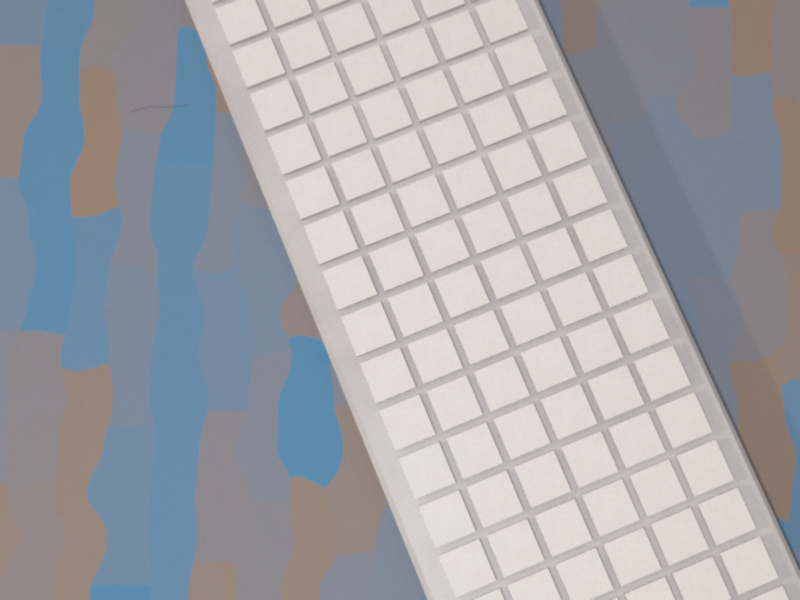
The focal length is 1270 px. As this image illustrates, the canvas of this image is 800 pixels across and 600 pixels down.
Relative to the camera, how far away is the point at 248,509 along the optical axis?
480 mm

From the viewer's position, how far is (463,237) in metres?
0.486

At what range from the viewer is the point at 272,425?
1.594 ft

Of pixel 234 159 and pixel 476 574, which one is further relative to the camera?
pixel 234 159

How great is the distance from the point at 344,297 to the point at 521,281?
6.7 centimetres

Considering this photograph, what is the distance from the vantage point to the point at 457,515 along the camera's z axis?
463mm

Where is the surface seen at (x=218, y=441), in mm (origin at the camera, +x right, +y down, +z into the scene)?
(-69, 54, 485)

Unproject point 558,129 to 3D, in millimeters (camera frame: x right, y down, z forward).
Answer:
(61, -66, 491)

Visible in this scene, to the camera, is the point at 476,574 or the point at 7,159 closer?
the point at 476,574

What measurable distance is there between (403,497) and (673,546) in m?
0.100

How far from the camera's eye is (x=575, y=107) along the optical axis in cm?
49.5

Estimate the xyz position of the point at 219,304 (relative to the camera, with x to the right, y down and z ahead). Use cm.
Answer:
(-7.0, 0.2, 49.4)

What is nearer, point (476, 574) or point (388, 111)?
point (476, 574)

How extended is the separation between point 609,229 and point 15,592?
262 millimetres

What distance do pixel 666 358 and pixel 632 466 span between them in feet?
0.139

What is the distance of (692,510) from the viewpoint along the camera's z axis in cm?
46.7

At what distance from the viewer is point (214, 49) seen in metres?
0.499

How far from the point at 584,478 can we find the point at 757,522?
0.066m

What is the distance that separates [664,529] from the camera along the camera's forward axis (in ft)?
1.518

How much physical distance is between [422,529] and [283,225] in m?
0.126

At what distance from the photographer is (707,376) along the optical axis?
0.477m
